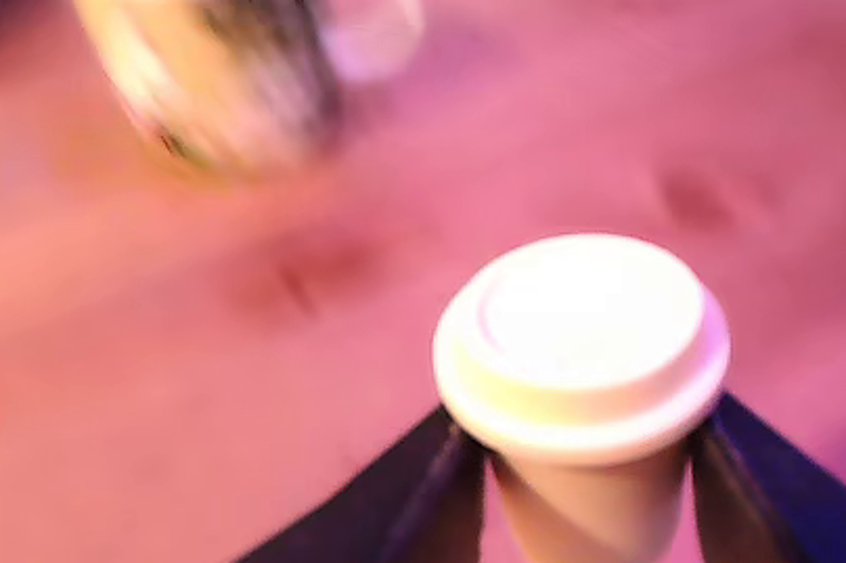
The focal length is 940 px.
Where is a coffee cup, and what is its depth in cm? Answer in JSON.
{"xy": [583, 350], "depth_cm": 10.6}
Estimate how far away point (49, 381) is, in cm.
27.0
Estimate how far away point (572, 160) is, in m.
0.348
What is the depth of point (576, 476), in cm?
10.6
